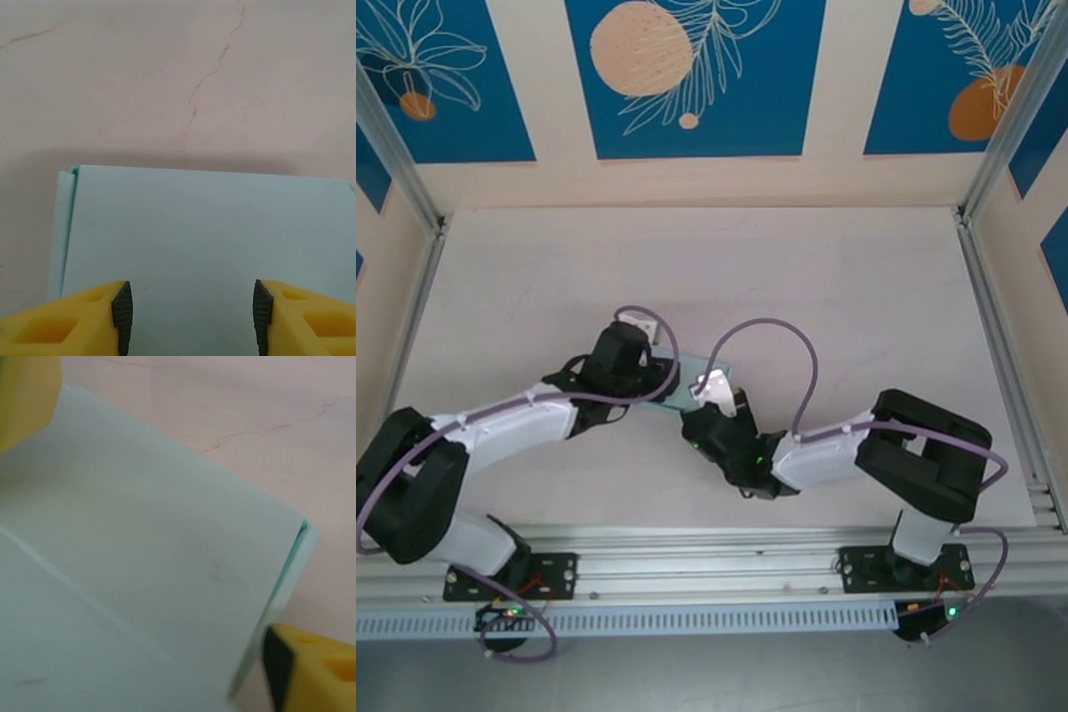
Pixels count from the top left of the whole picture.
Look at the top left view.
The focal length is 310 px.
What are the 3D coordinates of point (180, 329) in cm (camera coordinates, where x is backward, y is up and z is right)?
(-11.6, -5.8, 0.1)

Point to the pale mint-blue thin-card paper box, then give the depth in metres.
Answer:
(212,244), 0.138 metres

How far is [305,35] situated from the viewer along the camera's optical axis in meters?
0.255

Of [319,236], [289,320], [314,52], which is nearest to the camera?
[289,320]

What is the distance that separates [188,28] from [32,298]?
0.666ft

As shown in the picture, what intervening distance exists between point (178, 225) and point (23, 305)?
86 millimetres

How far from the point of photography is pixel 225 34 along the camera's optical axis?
235mm

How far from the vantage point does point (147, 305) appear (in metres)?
0.119

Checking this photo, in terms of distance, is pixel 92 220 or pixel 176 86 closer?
pixel 92 220

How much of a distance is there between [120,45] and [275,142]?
126mm

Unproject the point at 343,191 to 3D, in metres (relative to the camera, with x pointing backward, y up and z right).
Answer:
(-0.167, -0.007, 0.092)

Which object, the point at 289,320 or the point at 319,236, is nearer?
the point at 289,320

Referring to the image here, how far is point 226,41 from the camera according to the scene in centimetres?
23.4

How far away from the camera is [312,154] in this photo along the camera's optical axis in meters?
0.218

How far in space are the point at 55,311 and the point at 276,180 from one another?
0.127m

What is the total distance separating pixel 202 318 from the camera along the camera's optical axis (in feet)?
0.392

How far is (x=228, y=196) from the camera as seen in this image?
155 millimetres

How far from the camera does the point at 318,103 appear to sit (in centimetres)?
23.5
